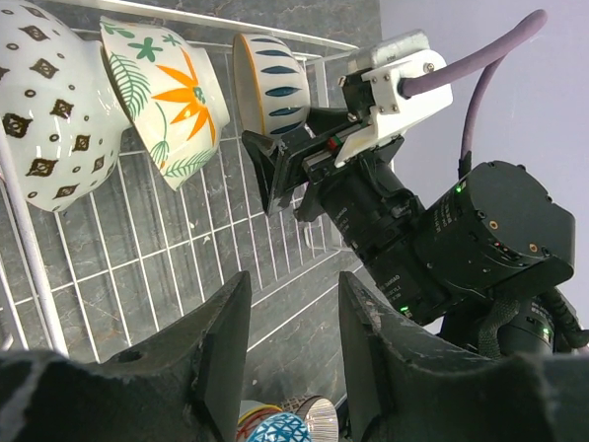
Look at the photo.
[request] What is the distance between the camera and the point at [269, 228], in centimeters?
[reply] Somewhere near 50.7 centimeters.
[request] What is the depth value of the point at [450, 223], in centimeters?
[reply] That's 19.8 centimeters.
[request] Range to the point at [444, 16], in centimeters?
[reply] It's about 71.6 centimeters away.
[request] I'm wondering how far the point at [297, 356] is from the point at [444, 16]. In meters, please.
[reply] Estimated: 0.664 meters.
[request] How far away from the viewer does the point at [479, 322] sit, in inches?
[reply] I'd say 9.2 inches.
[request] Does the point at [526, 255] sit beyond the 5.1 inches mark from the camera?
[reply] Yes.
